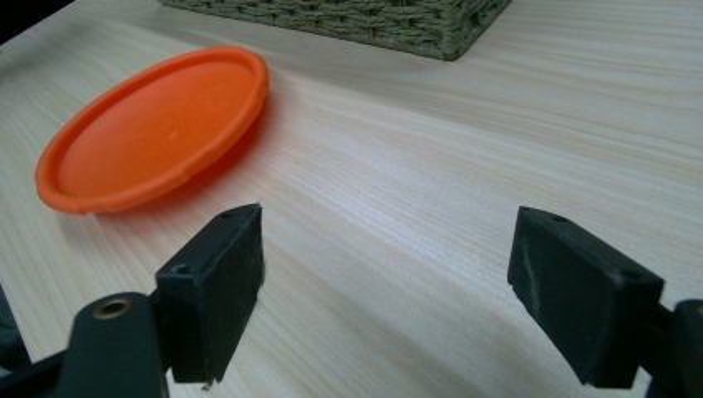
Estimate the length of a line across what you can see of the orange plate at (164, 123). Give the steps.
Physical size ≈ 14.3 cm
Edge pixels: (39, 195), (266, 71)
Apparent size = √((266 − 39)² + (195 − 71)²) = 259 px
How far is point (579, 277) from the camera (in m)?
0.071
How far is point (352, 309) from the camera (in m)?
0.137
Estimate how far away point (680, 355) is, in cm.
5.6
